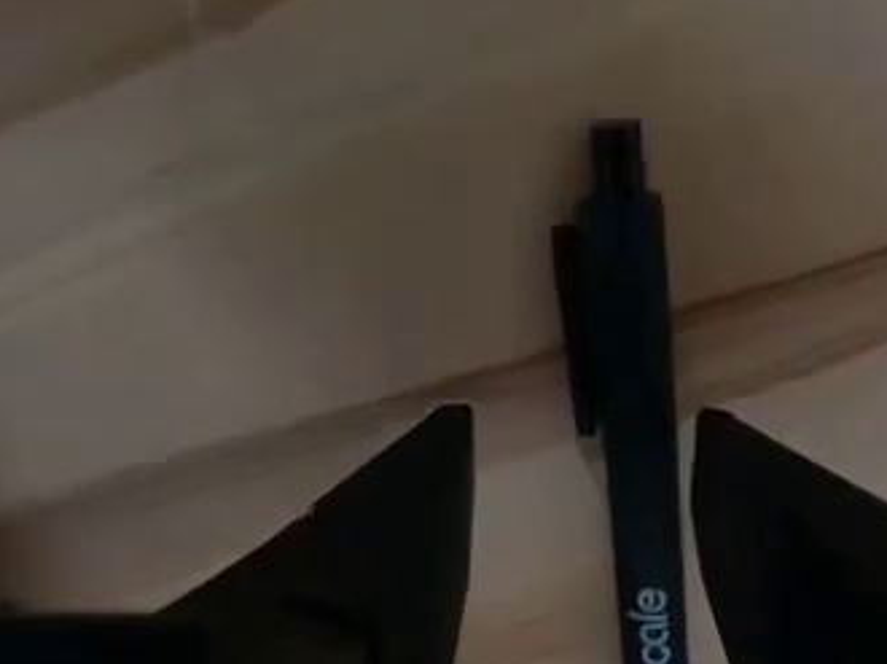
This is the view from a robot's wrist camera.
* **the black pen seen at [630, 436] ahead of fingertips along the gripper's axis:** 7 mm
